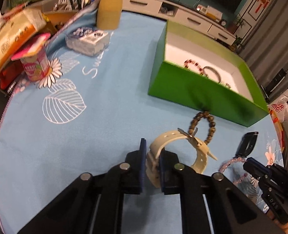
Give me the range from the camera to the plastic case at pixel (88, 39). I'd say 19.7 cm.
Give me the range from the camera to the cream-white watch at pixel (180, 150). I'd say 17.9 cm.
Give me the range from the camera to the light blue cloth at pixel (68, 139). I'd say 14.4 cm.
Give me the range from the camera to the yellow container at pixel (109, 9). I'd say 23.1 cm.
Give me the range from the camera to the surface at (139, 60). I'd say 24.8 cm.
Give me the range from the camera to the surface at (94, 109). I'd say 17.4 cm.
